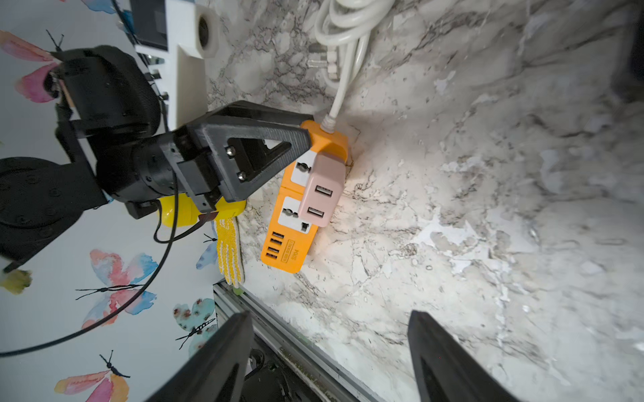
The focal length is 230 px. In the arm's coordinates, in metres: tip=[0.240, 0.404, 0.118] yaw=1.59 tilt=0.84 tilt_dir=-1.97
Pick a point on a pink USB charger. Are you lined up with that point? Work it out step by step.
Pink USB charger: pixel (325, 185)
Spot straight below the gripper: (432, 252)
Gap right in the picture ~ -0.052 m
Gap up in the picture ~ 0.049 m
Picture right, in the arm's axes = (cos(yaw), sin(yaw)) = (cos(1.59), sin(1.59)) = (-0.019, 1.000)
Picture up, in the arm's axes = (-sin(yaw), cos(yaw)) = (-1.000, -0.019)
Move = gap right * picture right + gap up * picture up = -0.052 * (-0.019, 1.000) + 0.049 * (-1.000, -0.019) = (-0.048, -0.053) m
New position = tip + move = (0.240, 0.404) + (-0.048, -0.053) = (0.192, 0.351) m
Length of the move = sqrt((-0.048)**2 + (-0.053)**2) = 0.072 m
Lined up (within 0.02 m)? 0.072 >= 0.02, so no
